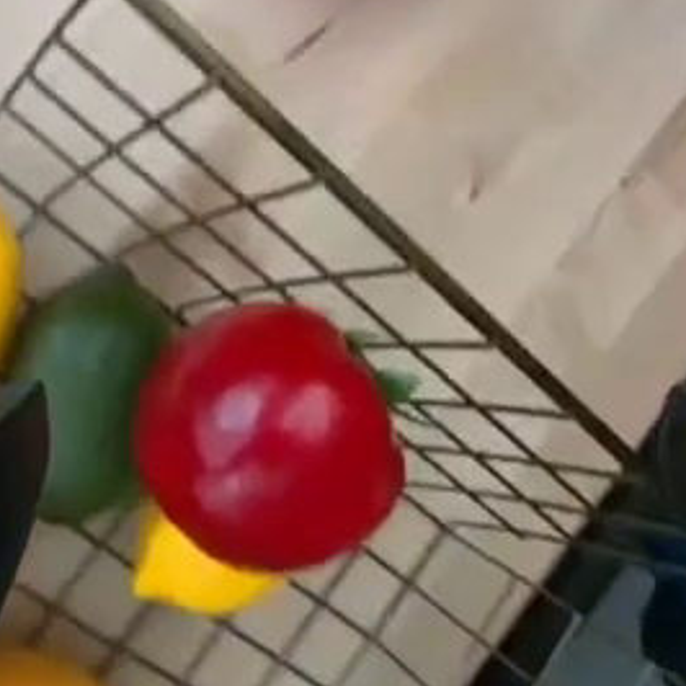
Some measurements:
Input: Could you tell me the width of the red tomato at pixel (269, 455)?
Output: 57 mm
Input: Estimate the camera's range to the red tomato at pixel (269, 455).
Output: 184 mm
